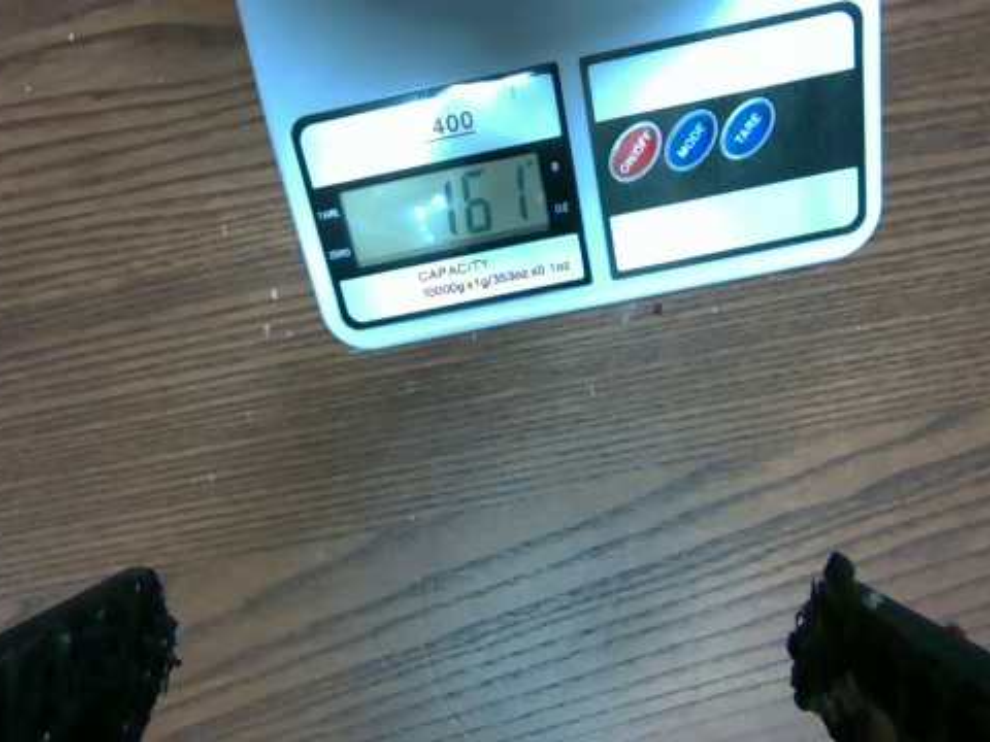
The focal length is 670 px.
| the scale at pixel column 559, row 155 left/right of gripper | right |
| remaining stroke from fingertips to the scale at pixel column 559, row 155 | 10.6cm |
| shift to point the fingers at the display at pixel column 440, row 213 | left by 1.5cm, then up by 3.3cm |
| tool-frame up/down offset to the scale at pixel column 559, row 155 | up by 4.7cm |
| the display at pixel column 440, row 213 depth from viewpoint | 17.4cm |
